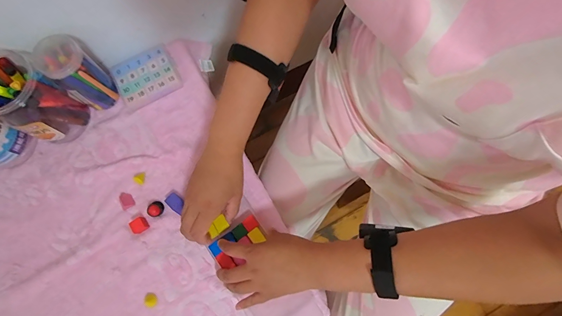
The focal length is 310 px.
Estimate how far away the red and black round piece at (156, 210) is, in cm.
52.0
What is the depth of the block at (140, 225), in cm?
51.1
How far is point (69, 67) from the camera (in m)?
0.49
